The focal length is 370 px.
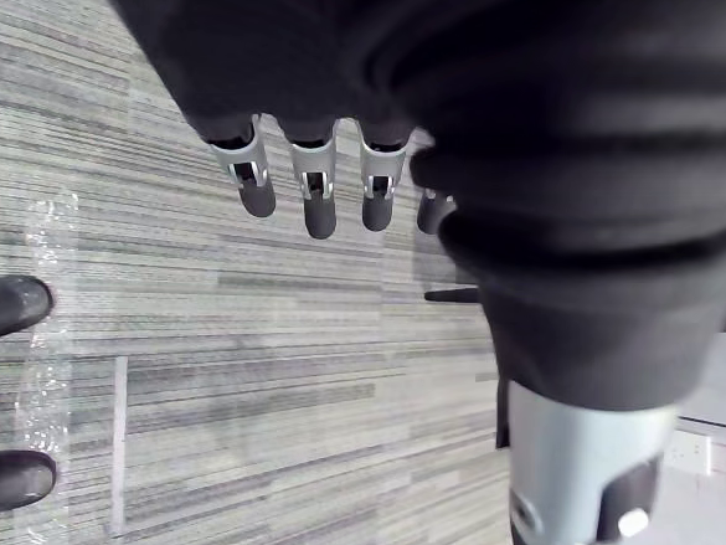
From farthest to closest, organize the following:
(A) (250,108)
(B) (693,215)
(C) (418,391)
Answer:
(C) (418,391), (A) (250,108), (B) (693,215)

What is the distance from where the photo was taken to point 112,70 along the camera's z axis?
0.496 metres

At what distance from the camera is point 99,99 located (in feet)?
1.596

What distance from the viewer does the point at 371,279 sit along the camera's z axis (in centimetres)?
75.2

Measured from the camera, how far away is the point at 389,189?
0.159 m

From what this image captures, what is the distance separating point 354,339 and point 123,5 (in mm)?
678

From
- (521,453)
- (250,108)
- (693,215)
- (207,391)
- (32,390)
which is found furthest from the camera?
(207,391)

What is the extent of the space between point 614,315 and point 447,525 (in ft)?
3.272

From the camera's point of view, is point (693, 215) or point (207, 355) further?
point (207, 355)

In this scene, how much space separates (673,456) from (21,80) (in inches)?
50.56

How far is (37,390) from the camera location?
1.433ft

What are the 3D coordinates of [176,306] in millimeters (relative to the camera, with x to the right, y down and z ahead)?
(-262, 47, 531)

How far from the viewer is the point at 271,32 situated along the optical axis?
6.3 centimetres

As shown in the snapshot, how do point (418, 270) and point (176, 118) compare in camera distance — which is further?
point (418, 270)

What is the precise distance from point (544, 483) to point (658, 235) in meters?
0.044

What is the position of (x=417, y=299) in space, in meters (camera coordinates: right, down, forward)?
(0.121, 0.061, 0.829)

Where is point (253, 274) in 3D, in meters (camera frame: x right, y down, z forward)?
(-0.175, 0.004, 0.602)

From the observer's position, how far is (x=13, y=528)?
16.25 inches

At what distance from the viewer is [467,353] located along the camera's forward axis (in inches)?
36.67

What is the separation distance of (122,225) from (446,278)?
65.6cm

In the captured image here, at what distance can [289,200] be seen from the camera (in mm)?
647

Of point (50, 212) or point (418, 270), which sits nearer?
point (50, 212)

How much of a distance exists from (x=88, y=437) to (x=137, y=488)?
0.306ft
